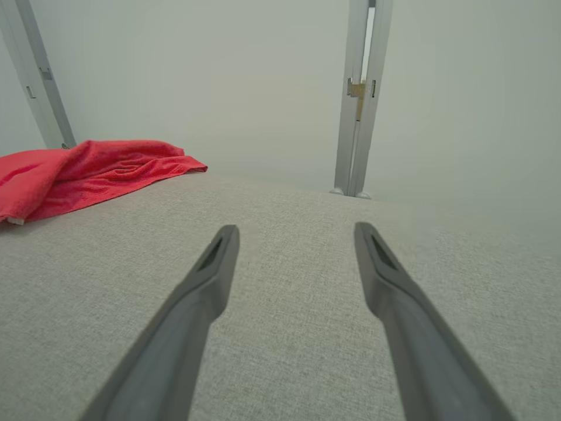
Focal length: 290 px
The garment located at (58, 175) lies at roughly 38.0 centimetres from the camera.
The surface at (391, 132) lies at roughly 63.7 centimetres from the camera.
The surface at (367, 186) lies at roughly 71.8 centimetres from the camera.
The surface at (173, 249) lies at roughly 30.9 centimetres from the camera.
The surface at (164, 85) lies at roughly 80.1 centimetres from the camera.
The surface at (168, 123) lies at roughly 85.8 centimetres from the camera.
